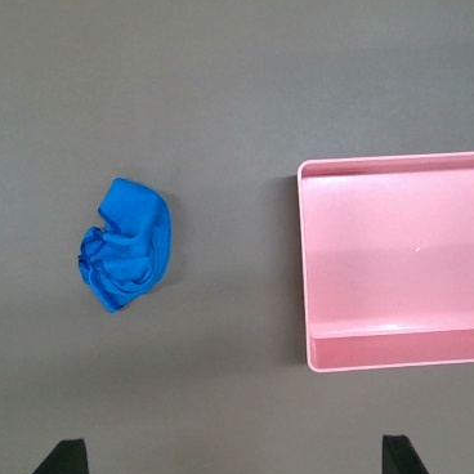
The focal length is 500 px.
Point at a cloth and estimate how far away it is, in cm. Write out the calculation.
Position in the image: (124, 255)
Edges: (100, 300), (156, 193)
Size in the image = √((156 - 100)² + (300 - 193)²) = 121 px
Physical size ≈ 15.6 cm
Depth = focal length × physical size / size in the image = 500 × 15.6 / 121 = 64.5 cm
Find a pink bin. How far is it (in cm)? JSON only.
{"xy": [443, 256], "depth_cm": 65.7}
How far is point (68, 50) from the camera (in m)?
0.62
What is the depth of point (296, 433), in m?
0.69
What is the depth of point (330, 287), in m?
0.66
